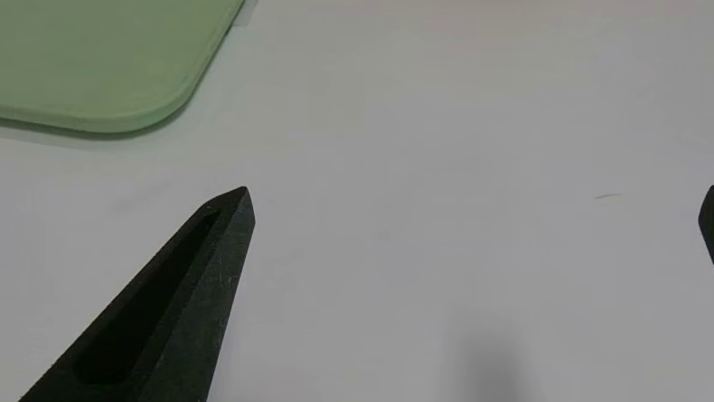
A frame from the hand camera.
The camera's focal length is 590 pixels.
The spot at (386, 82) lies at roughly 313 mm from the camera.
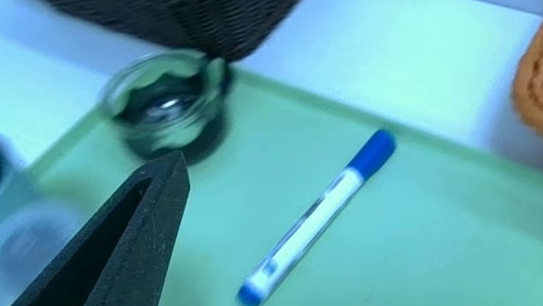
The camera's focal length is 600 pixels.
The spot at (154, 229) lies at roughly 113 mm from the camera.
